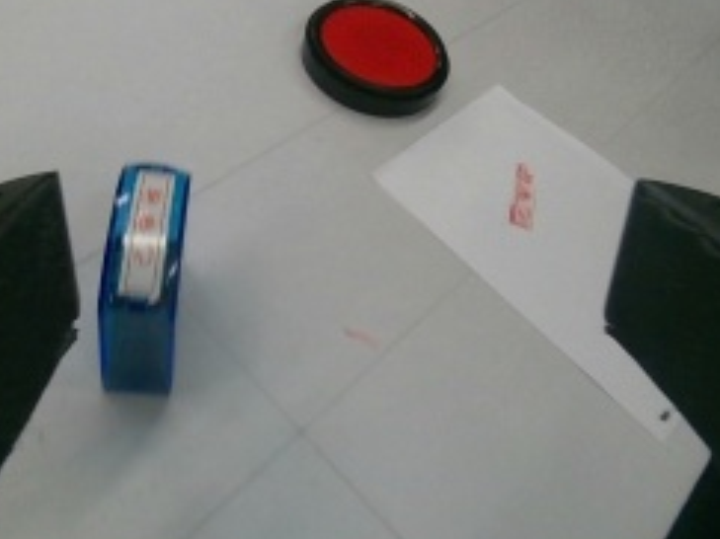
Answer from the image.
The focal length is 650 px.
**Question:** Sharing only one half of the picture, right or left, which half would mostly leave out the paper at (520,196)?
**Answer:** Left

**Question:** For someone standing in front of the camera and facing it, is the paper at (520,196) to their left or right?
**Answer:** Left

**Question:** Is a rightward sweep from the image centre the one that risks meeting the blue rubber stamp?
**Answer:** No

